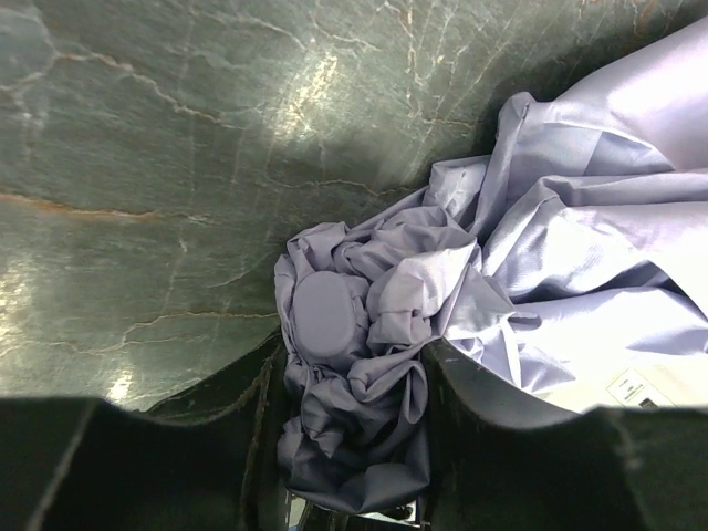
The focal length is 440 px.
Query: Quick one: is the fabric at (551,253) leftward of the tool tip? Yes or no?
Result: No
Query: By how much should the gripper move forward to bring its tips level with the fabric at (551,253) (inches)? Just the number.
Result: 0.5
